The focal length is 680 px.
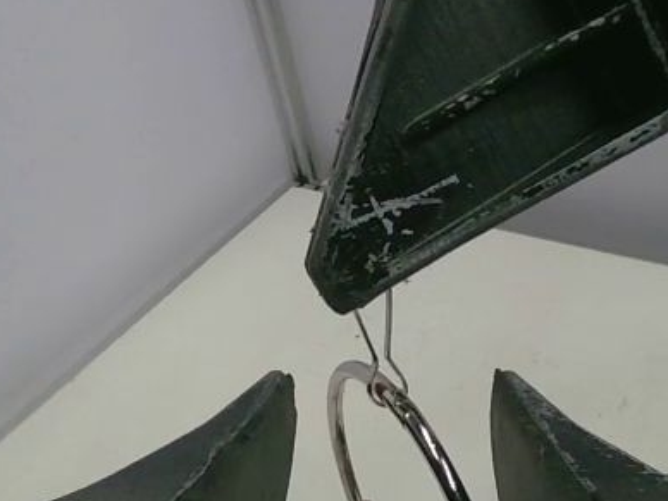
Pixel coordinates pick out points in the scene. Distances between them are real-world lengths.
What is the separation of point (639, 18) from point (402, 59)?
0.045 m

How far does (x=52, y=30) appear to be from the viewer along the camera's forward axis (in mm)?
699

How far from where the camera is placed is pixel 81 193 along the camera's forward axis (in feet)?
2.477

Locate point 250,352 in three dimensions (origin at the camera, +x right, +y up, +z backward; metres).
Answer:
(-0.088, -0.109, -0.725)

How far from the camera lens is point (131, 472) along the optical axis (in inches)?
3.58

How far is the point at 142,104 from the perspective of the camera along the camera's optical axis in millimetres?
797

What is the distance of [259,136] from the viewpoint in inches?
37.69

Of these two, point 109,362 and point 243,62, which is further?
point 243,62

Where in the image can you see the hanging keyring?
(446, 486)

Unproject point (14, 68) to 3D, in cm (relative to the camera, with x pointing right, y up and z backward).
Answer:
(-29.8, 17.0, -67.5)

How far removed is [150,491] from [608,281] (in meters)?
0.690

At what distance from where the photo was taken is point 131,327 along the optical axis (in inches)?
31.54

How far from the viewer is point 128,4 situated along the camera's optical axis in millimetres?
759

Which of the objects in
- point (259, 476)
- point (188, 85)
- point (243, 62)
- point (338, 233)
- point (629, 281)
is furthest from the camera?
point (243, 62)

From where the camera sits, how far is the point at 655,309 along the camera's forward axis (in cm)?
64.9

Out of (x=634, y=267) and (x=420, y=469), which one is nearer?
(x=420, y=469)

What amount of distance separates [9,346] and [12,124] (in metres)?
0.224

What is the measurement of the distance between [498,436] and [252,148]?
2.792 feet
